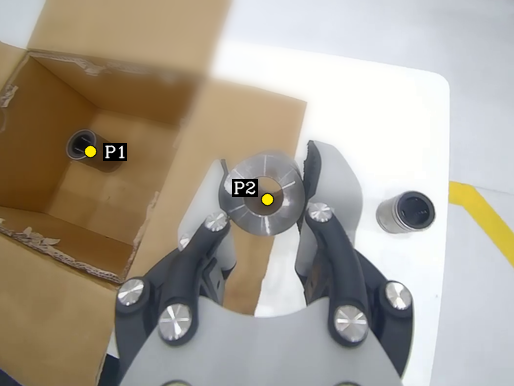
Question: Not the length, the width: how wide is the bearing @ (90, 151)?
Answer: 49 mm.

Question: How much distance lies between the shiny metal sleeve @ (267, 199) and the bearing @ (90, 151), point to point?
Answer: 361 mm.

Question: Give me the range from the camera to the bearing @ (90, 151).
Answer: 343 mm.

